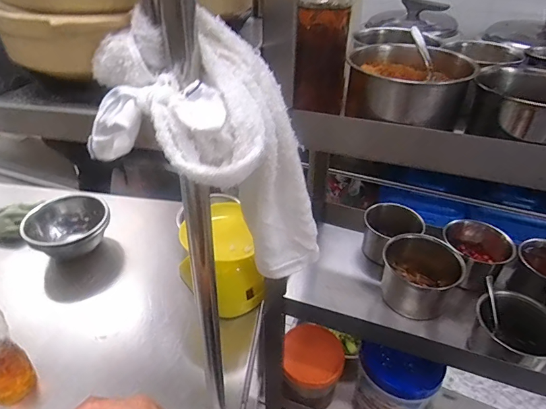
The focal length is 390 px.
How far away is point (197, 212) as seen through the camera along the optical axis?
0.357 metres

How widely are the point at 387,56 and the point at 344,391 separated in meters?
0.782

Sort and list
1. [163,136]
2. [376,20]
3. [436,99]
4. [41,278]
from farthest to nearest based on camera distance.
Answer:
[376,20] → [41,278] → [436,99] → [163,136]

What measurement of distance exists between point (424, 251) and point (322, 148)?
0.366 meters

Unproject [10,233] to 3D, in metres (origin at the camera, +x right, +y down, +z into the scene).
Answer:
(-0.613, 0.066, 0.893)

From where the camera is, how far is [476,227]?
2.693ft

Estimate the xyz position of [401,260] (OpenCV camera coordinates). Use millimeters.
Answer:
(251, 109, 776)

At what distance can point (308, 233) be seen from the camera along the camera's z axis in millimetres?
377

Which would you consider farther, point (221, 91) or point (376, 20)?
point (376, 20)

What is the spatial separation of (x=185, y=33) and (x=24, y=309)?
71.9cm

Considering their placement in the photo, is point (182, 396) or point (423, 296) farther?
point (423, 296)

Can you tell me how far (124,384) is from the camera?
640mm

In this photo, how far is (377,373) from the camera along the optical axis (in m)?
0.776

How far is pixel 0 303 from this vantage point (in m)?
0.752

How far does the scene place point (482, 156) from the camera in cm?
42.8

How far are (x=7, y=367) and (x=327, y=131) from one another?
1.911ft

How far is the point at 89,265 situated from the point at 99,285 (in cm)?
6.9

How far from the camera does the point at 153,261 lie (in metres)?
0.875

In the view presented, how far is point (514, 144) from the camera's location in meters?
0.415

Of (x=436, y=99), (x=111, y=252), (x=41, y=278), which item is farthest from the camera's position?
(x=111, y=252)

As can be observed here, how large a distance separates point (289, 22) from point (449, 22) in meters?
1.376

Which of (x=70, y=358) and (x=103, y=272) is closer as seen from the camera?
(x=70, y=358)

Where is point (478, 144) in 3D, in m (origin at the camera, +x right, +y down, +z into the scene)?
(0.221, -0.066, 0.424)
